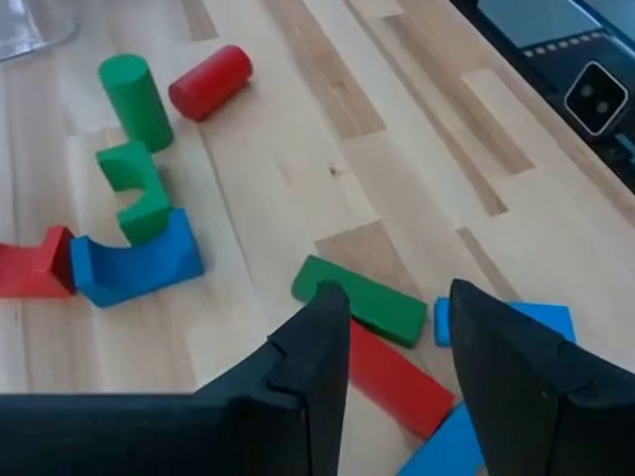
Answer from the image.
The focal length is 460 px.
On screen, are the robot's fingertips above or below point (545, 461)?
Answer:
above
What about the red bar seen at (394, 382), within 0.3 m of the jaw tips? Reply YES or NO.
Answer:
YES
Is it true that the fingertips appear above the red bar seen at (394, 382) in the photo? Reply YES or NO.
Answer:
YES
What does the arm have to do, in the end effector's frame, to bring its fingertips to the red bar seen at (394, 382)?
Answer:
0.009 m right / 0.095 m down / 0.091 m forward
